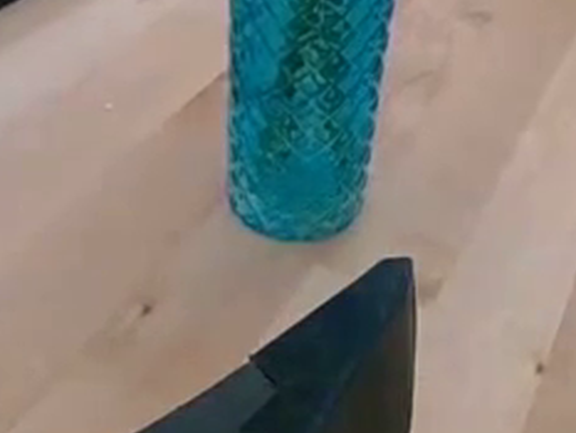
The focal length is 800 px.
From where this photo was taken, how far away is point (100,28), in cm?
~42.5 centimeters
Distance from point (384,129) to point (63,377), in cm?
~17.8 centimeters
How far apart, point to point, are point (122,300) and point (288,258), in cm?
~6.2 centimeters
